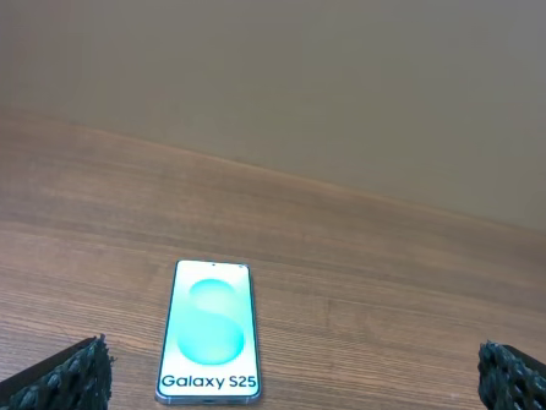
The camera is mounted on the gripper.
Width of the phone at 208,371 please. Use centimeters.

6.8 cm

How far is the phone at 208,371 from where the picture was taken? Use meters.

0.276 m

